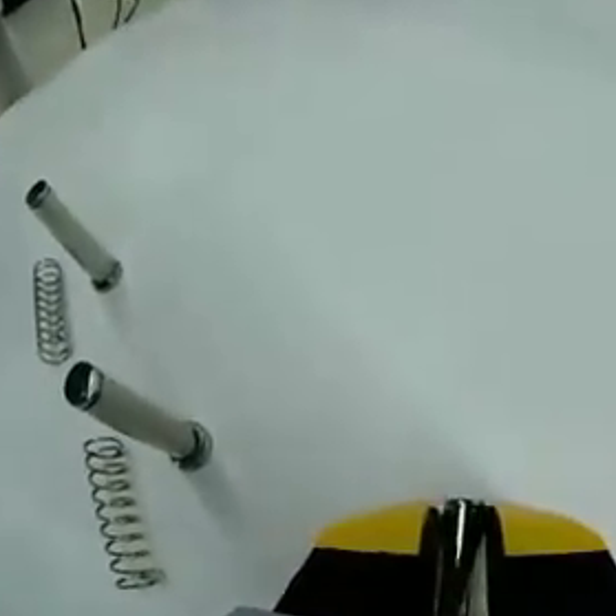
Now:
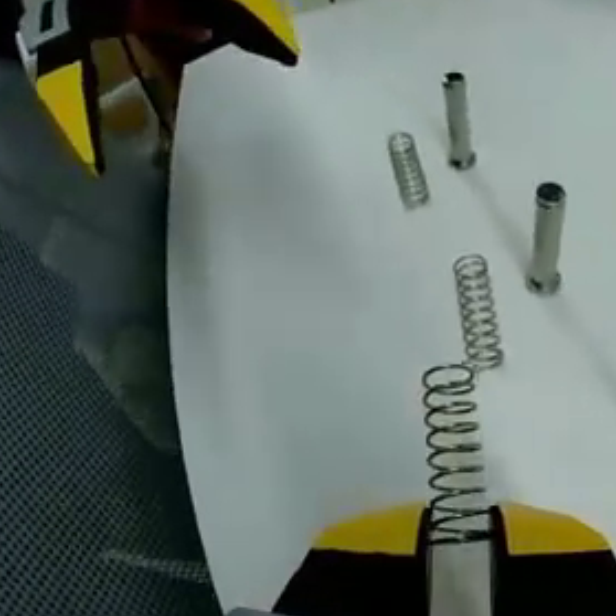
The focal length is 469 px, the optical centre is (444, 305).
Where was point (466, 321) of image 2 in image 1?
[104, 526]
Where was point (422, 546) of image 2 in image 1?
on the gripper
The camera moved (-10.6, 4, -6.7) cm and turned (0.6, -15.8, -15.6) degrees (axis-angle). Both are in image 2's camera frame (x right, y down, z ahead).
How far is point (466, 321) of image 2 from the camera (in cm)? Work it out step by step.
Match in image 1: (104, 526)
Lens distortion: too large to triangulate
Estimated depth: about 20.9 cm
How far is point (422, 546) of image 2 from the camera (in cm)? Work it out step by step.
Match in image 1: it moves with the camera, so can't triangulate
Estimated depth: about 8.8 cm
